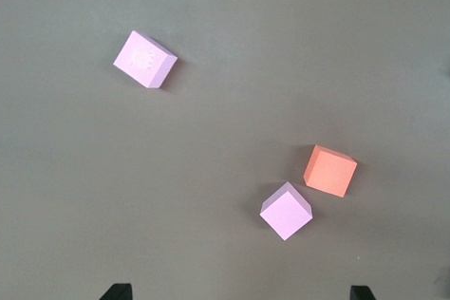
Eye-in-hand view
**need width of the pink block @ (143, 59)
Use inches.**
3.0 inches.

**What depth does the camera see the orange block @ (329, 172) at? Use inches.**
22.6 inches.

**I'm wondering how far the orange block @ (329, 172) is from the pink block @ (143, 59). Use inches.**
13.0 inches.

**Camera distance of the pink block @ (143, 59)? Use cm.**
55.0 centimeters.

